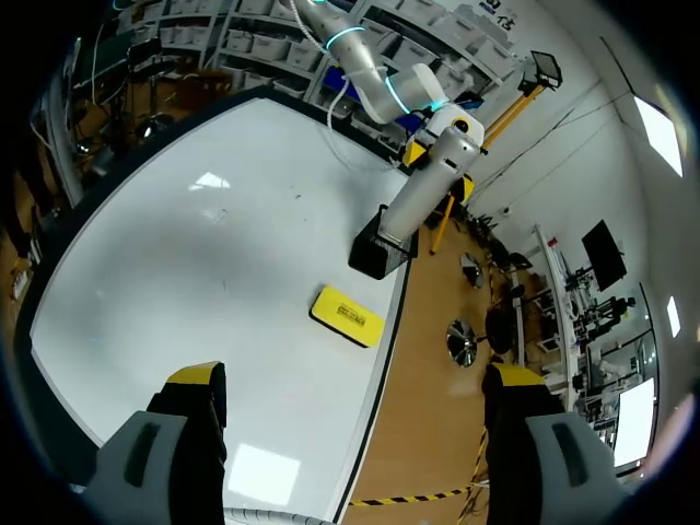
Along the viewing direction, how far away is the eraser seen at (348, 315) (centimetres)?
Approximately 33.8 centimetres.

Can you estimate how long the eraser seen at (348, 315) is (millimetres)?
Somewhere around 117 millimetres.

